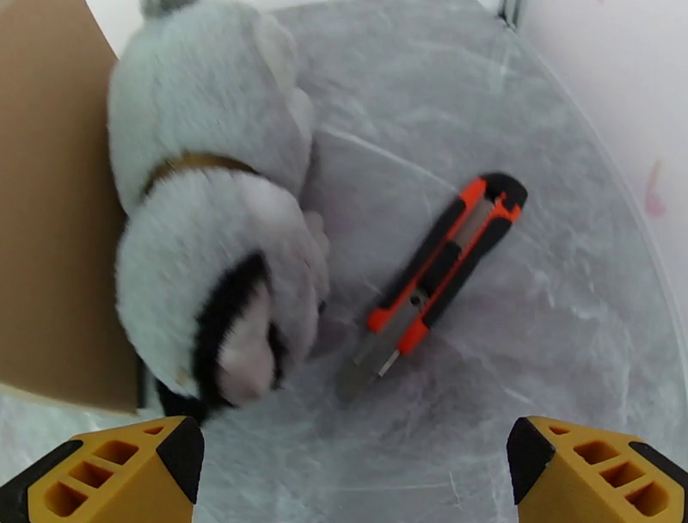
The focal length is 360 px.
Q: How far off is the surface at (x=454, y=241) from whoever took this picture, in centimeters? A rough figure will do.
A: 21 cm
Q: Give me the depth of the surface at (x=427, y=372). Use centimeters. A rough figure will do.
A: 19 cm
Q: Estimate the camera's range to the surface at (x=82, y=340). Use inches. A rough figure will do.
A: 6 in
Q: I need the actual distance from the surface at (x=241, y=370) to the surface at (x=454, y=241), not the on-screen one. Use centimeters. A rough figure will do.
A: 14 cm
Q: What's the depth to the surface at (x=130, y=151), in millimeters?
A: 148 mm
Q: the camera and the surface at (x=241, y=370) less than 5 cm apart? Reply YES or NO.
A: NO
